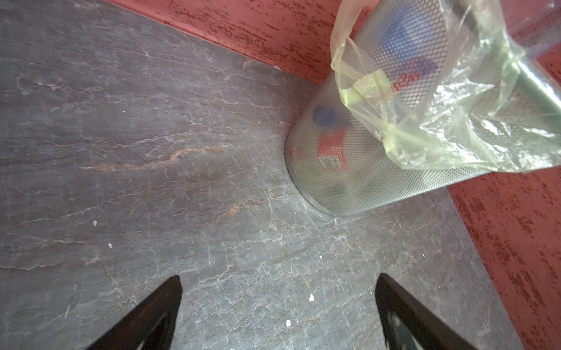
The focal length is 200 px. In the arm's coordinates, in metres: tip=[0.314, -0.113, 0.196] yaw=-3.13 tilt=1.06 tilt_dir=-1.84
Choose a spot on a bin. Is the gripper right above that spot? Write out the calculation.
Bin: pixel (349, 187)
Spot straight below the gripper: (208, 295)
Gap right in the image: about 0.167 m
Gap up in the image: about 0.128 m
Image right, in the arm's axes = (cos(yaw), sin(yaw)) = (cos(-3.13), sin(-3.13)) = (-1.000, -0.012)
Image up, in the arm's axes = (-sin(yaw), cos(yaw)) = (0.012, -1.000)
Move = gap right * image right + gap up * image up = 0.167 * (-1.000, -0.012) + 0.128 * (0.012, -1.000) = (-0.165, -0.130) m
New position = tip + move = (0.314, -0.113) + (-0.165, -0.130) = (0.149, -0.243) m
Distance to move = sqrt((-0.165)^2 + (-0.130)^2) = 0.210 m
Lined up (within 0.02 m)? 0.210 >= 0.02, so no
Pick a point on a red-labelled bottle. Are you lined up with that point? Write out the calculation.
Red-labelled bottle: pixel (332, 152)
Spot straight below the gripper: (208, 295)
Gap right in the image: about 0.129 m
Gap up in the image: about 0.166 m
Image right, in the arm's axes = (cos(yaw), sin(yaw)) = (cos(-3.13), sin(-3.13)) = (-1.000, -0.012)
Image up, in the arm's axes = (-sin(yaw), cos(yaw)) = (0.012, -1.000)
Move = gap right * image right + gap up * image up = 0.129 * (-1.000, -0.012) + 0.166 * (0.012, -1.000) = (-0.127, -0.168) m
New position = tip + move = (0.314, -0.113) + (-0.127, -0.168) = (0.187, -0.281) m
Distance to move = sqrt((-0.127)^2 + (-0.168)^2) = 0.211 m
Lined up (within 0.02 m)? 0.211 >= 0.02, so no
